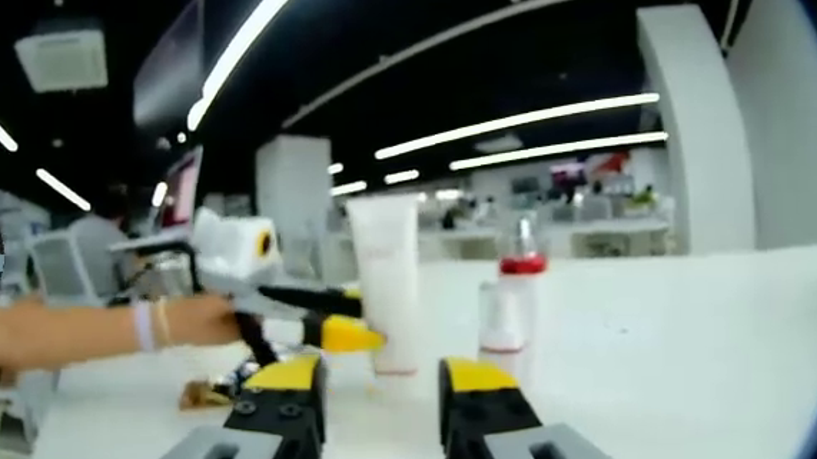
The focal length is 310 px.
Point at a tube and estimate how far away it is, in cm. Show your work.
Location: (384, 222)
Endpoints: (360, 285), (416, 285)
Span in pixels = 416 − 360 = 56 px
True span ≈ 4.8 cm
Depth = focal length × true span ÷ span in pixels = 310 × 4.8 ÷ 56 = 26.6 cm
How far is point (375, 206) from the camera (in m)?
0.258
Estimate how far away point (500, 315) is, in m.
0.168
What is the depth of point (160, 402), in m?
0.219
